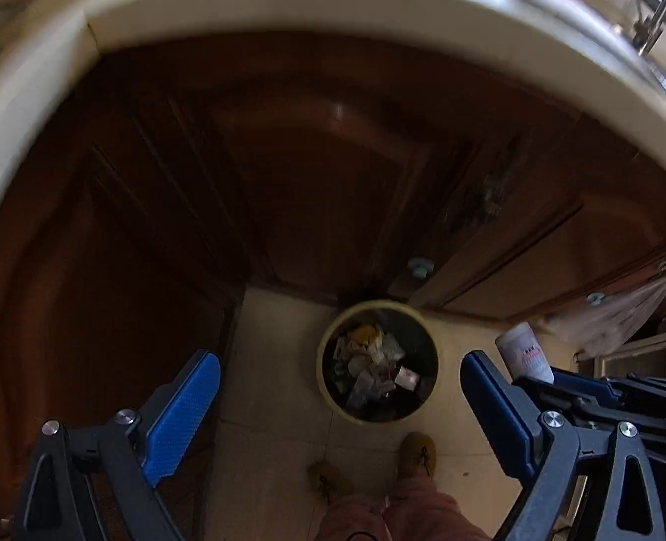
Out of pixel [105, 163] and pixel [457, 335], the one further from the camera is pixel [457, 335].
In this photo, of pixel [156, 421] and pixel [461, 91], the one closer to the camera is pixel [156, 421].
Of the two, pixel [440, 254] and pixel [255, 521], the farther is pixel [255, 521].
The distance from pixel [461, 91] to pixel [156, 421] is 22.0 centimeters.
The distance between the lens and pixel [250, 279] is 73.7 centimeters.
